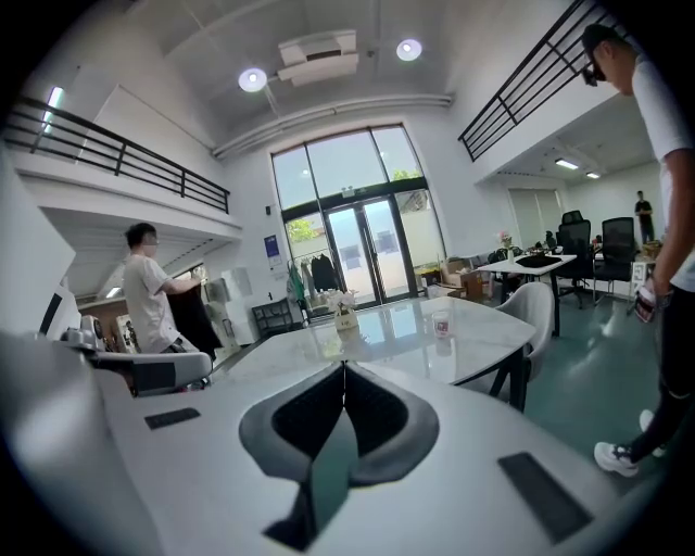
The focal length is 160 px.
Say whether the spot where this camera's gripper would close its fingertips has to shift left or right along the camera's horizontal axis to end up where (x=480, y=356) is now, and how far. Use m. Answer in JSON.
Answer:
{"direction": "right", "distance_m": 0.353}

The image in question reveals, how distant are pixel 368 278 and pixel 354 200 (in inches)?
68.69

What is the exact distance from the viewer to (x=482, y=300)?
89.06 inches

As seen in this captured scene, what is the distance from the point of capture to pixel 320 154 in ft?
10.965

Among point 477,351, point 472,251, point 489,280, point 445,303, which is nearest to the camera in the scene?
point 477,351

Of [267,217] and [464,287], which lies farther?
[267,217]

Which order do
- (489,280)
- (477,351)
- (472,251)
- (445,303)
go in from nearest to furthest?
(477,351)
(445,303)
(489,280)
(472,251)

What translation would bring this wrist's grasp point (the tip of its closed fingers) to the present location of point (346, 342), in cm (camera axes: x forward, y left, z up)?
(55.5, -0.9, -19.9)

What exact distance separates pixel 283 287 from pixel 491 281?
400.8cm

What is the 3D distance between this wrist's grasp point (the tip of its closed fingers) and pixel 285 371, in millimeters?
536

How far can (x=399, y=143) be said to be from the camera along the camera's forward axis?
10.679 feet

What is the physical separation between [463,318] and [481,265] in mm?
3070

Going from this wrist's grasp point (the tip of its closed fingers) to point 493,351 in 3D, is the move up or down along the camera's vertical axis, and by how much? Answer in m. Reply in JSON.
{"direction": "down", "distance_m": 0.129}

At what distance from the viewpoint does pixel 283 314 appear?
326.8cm

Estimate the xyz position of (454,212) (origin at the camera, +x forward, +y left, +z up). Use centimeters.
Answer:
(304.8, -235.9, 153.0)

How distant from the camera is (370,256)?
3.476 metres

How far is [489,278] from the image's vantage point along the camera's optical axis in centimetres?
243.0

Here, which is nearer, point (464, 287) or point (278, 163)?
point (464, 287)

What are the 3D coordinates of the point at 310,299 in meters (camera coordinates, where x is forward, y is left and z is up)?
(3.462, 0.780, -0.364)

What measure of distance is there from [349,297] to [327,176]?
3.626 meters

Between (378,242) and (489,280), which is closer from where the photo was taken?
(489,280)

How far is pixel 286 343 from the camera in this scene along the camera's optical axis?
791mm

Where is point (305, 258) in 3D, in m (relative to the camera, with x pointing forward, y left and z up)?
(3.371, 0.855, 0.489)

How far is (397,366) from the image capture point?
1.375ft

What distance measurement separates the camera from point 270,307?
325.0 centimetres

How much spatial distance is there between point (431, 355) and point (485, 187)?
15.457 ft

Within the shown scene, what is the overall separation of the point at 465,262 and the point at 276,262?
3837mm
